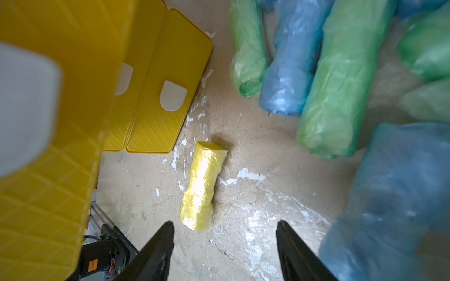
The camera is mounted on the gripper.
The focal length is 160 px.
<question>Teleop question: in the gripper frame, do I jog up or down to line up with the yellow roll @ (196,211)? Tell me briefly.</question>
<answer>Shift down.</answer>
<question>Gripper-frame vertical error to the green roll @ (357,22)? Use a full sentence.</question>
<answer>In the gripper frame, the green roll @ (357,22)'s up/down displacement from the approach line is 106 millimeters up.</answer>
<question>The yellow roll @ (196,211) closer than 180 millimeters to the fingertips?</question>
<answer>Yes</answer>
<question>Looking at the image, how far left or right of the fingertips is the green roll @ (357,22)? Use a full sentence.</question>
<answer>Lining my fingers up with the green roll @ (357,22) takes a sideways move of 84 millimeters to the right.</answer>
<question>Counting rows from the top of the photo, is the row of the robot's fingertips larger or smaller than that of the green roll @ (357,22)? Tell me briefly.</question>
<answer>The row number is larger for the robot's fingertips.</answer>
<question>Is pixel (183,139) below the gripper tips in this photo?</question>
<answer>No.</answer>
